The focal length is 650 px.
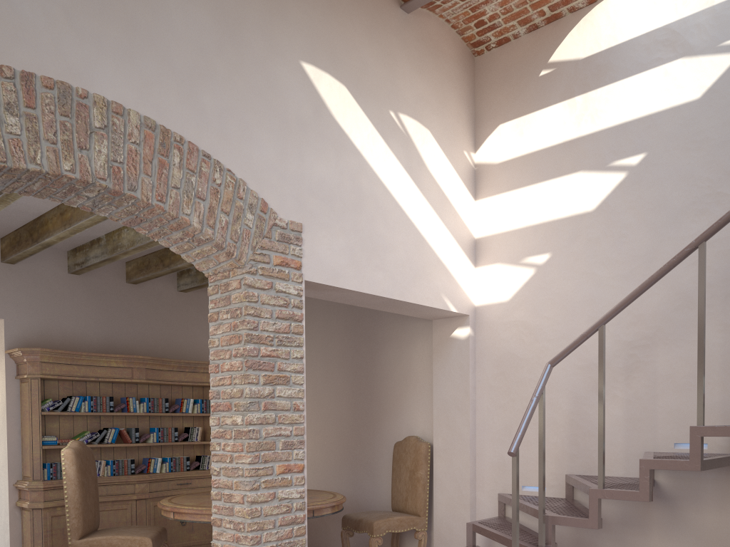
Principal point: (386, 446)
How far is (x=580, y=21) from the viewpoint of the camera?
4.73m

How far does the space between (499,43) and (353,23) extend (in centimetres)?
146

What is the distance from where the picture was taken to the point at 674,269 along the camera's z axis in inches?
171

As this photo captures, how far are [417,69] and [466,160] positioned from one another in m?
0.79

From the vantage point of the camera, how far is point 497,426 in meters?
5.31

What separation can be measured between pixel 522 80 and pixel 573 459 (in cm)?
299

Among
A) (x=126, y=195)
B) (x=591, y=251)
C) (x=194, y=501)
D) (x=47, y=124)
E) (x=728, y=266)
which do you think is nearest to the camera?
(x=47, y=124)

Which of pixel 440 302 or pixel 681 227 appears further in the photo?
pixel 440 302

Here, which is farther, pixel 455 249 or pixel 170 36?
pixel 455 249

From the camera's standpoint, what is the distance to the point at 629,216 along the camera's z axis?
453 cm

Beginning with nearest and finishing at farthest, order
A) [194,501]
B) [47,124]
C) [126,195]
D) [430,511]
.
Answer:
[47,124] < [126,195] < [194,501] < [430,511]

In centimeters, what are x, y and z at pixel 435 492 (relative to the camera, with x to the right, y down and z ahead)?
(42, 41, 565)

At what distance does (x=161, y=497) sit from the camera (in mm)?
6164

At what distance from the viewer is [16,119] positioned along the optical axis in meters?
2.79

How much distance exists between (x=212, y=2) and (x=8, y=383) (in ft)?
11.5

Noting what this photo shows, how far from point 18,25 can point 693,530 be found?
461cm

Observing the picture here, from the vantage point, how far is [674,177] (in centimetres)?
433

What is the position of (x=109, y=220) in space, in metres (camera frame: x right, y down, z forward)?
(-2.11, -1.71, 4.90)

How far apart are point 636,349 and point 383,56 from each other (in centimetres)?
271

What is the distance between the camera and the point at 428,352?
5.77 meters

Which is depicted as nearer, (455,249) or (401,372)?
(455,249)

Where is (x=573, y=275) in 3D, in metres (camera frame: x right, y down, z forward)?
(1.39, -1.28, 4.83)

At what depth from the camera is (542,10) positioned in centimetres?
481
